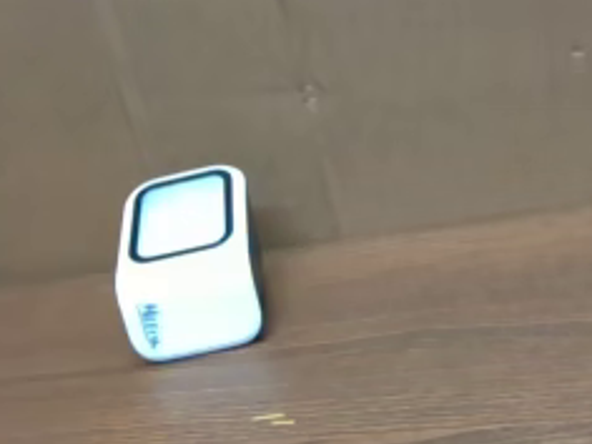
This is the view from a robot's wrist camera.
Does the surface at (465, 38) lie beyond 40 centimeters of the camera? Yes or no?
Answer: Yes.
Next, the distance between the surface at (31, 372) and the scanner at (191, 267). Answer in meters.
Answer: 0.153 meters.
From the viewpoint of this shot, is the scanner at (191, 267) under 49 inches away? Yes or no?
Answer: Yes.
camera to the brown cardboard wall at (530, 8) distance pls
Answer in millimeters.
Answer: 560 millimeters.
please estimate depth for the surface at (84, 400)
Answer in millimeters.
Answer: 522 millimeters.
